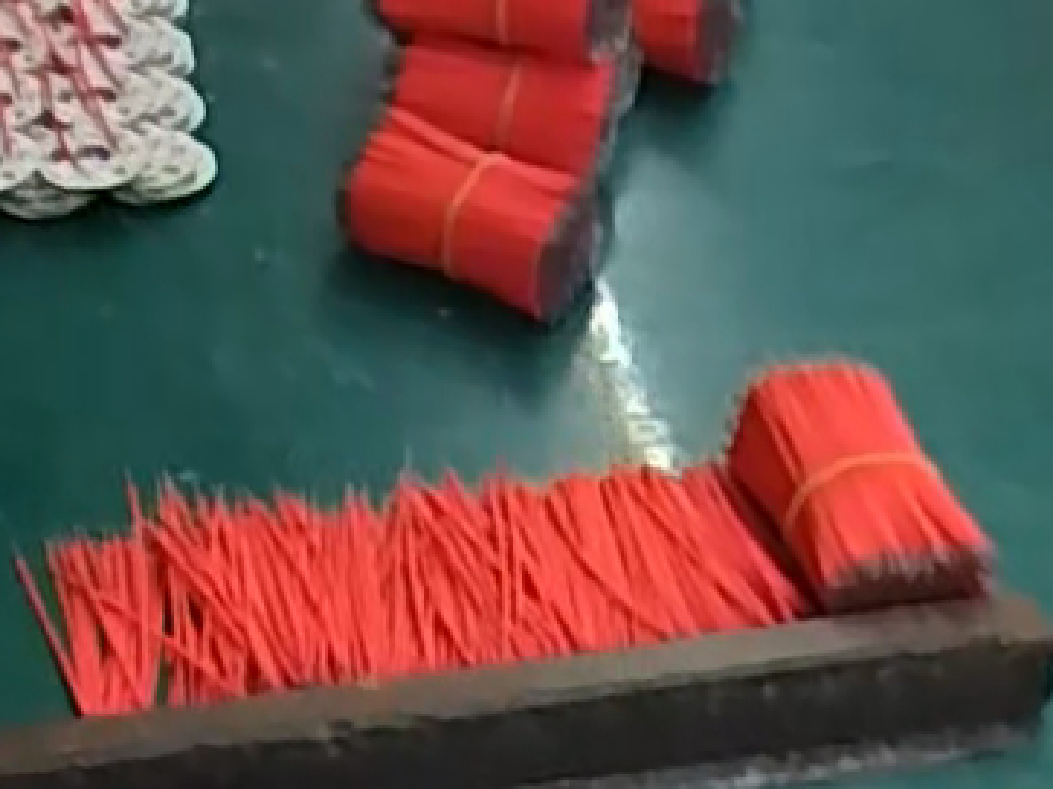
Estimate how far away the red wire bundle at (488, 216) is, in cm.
47.3
